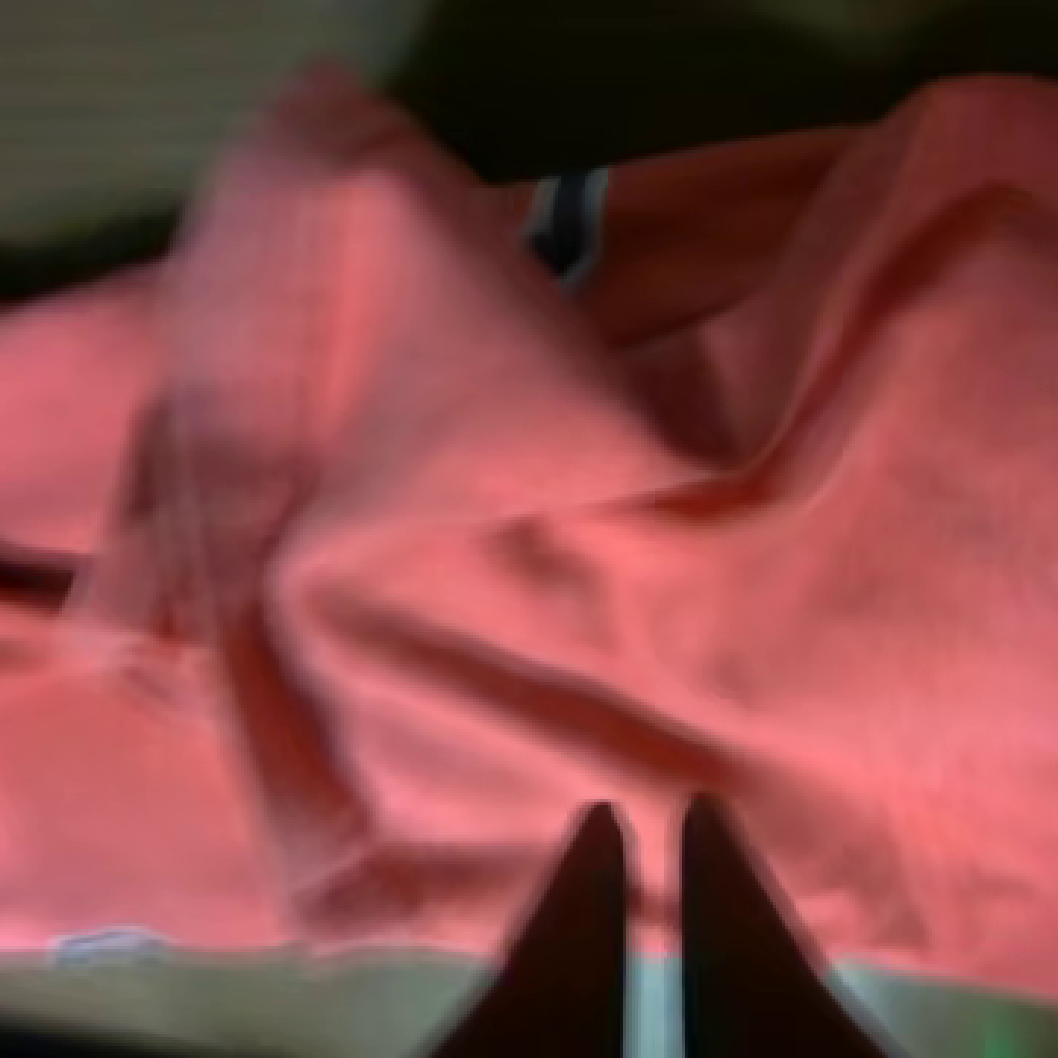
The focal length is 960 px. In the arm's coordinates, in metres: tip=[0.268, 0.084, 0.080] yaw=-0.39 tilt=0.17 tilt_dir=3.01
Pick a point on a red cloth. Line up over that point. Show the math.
Red cloth: pixel (862, 524)
Where the gripper would land: (714, 562)
Gap right in the image ≈ 0.023 m
Gap up in the image ≈ 0.008 m
Image right, in the arm's axes = (cos(yaw), sin(yaw)) = (cos(-0.39), sin(-0.39)) = (0.925, -0.380)
Image up, in the arm's axes = (-sin(yaw), cos(yaw)) = (0.380, 0.925)
Move = gap right · image right + gap up · image up = 0.023 · (0.925, -0.380) + 0.008 · (0.380, 0.925) = (0.024, -0.001) m
New position = tip + move = (0.268, 0.084) + (0.024, -0.001) = (0.292, 0.083) m
Length of the move = √(0.024² + (-0.001)²) = 0.024 m
Lined up already (within 0.02 m)? 0.024 ≥ 0.02, so no
